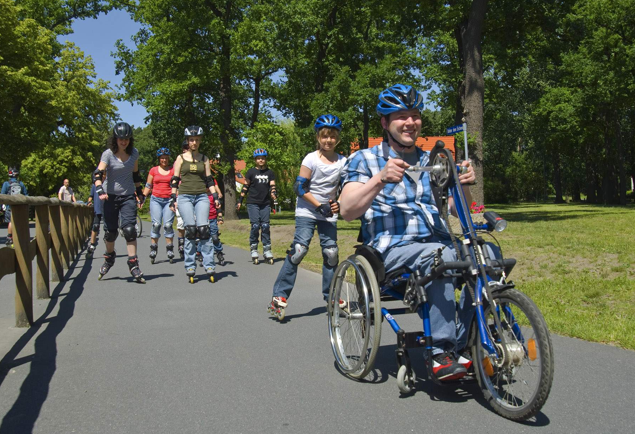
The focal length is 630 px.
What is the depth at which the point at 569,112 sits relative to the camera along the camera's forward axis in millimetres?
36577

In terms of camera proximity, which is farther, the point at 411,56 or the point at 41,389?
the point at 411,56

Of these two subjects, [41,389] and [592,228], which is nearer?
[41,389]

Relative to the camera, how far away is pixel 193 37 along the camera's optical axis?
90.9 ft

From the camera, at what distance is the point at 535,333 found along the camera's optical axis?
3.13m

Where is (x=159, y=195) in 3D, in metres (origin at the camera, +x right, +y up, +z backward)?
(-3.03, 0.40, -12.07)

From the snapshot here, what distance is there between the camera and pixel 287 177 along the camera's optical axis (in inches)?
2014

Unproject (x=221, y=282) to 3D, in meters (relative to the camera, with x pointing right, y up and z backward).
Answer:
(-1.40, -0.96, -9.20)

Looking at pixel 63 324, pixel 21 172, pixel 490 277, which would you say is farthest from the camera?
pixel 21 172

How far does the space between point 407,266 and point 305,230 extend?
283 centimetres

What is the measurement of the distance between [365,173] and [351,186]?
140mm

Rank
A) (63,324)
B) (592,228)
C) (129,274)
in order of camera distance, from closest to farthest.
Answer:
(63,324) < (129,274) < (592,228)

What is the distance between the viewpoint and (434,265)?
3.60 m

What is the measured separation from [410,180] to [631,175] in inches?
2473

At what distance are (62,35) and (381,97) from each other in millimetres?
45544

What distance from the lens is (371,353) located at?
3.93 m

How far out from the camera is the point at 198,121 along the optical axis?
31.8 m

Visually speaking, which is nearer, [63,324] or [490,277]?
[490,277]

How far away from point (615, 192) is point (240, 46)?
32.4 metres

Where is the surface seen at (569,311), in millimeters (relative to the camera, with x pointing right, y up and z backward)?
(2572, -963, -6459)

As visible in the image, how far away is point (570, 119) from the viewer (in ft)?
122

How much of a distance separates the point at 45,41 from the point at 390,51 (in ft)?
62.2

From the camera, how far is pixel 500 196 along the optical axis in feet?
226
